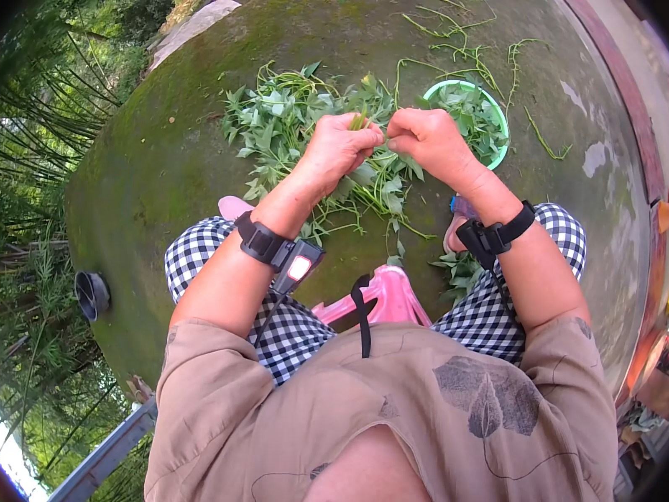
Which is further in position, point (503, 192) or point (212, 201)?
point (212, 201)

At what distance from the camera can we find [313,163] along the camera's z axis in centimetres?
26.9

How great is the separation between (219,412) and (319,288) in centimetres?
67.4

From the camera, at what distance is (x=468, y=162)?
25.0 centimetres

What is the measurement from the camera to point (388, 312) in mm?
564

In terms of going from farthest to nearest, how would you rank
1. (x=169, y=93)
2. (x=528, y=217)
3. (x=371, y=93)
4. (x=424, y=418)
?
(x=169, y=93)
(x=371, y=93)
(x=528, y=217)
(x=424, y=418)

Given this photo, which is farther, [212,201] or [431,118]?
[212,201]

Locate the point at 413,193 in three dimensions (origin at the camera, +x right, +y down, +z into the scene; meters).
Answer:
(0.238, -0.173, 0.735)

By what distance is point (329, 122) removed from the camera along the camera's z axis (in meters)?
0.270

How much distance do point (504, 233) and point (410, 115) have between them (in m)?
0.171

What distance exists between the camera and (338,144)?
0.265 metres

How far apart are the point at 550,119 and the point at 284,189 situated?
3.374 ft

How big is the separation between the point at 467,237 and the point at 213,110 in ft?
2.982

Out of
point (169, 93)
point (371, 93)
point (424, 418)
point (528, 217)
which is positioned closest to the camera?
point (424, 418)

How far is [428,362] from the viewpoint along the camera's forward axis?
0.741 ft

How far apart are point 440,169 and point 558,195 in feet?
2.695

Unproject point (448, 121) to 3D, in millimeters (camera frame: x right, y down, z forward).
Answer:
(127, -144, 242)

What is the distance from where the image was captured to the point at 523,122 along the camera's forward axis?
64.2 centimetres

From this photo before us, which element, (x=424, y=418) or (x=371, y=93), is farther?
(x=371, y=93)

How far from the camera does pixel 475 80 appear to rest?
63.8 centimetres

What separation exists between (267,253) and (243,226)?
0.136 ft

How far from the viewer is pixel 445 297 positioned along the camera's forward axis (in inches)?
31.01

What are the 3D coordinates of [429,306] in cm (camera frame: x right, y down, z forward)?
(31.9, 18.4, 80.7)
